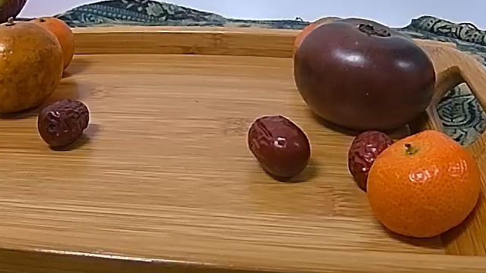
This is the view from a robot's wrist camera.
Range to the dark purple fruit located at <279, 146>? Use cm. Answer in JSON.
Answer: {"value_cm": 20.9}
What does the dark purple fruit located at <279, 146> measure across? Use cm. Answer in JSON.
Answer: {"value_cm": 2.7}
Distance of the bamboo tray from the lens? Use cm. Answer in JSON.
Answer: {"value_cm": 19.3}
